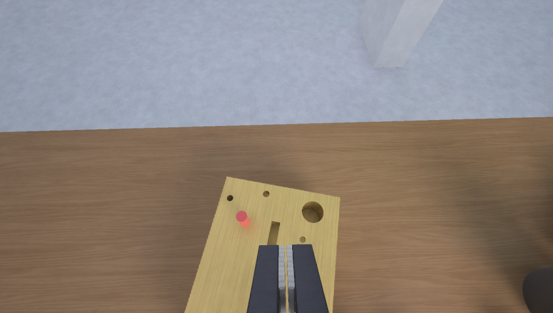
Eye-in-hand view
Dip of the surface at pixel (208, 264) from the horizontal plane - 0 deg
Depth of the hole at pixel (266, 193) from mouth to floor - 0.9 cm
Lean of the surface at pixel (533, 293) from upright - 10 deg
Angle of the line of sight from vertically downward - 27 deg
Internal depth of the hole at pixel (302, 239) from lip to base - 0.5 cm
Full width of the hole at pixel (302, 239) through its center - 0.6 cm
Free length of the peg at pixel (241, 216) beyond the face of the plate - 2.5 cm
